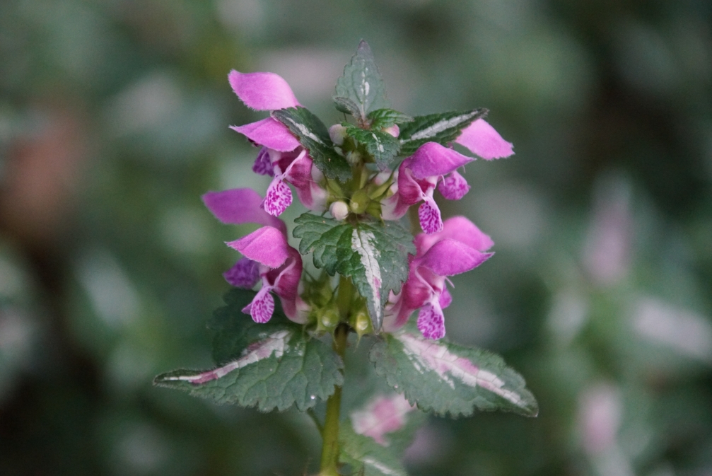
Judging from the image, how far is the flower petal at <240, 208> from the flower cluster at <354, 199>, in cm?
My estimate is 2.4 centimeters.
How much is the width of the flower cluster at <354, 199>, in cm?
Probably around 4.8 centimeters.
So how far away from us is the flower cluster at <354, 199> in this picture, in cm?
16.5 centimeters from the camera.
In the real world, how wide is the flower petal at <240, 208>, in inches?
Approximately 0.3 inches.
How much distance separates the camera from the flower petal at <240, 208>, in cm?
Approximately 17.7 centimeters.
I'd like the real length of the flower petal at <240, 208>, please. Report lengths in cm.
About 1.6 centimeters.
